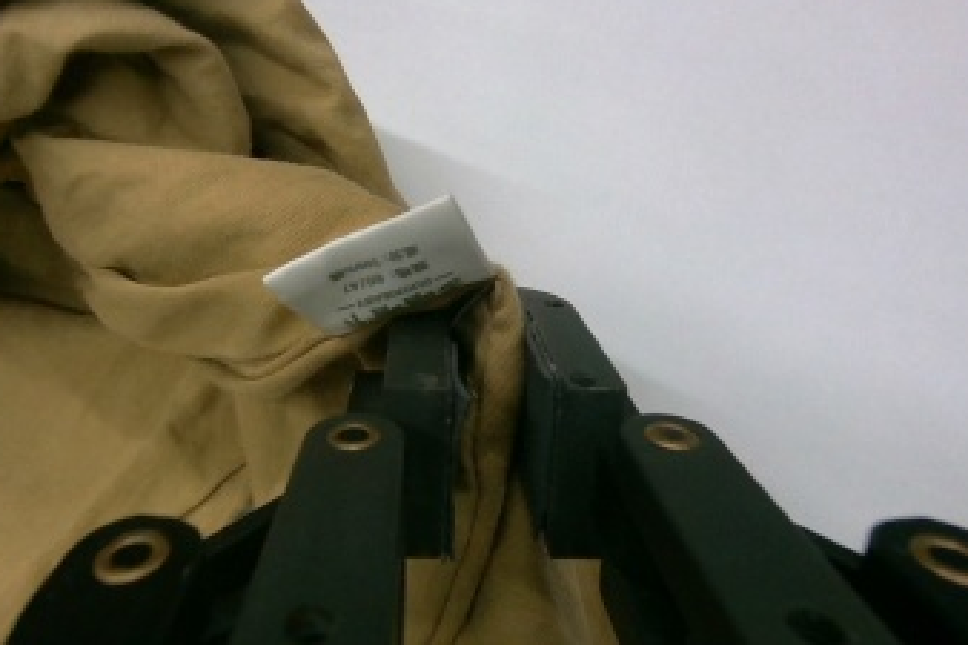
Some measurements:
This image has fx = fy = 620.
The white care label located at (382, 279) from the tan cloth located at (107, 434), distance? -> about 68 mm
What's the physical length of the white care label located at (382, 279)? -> about 28 mm
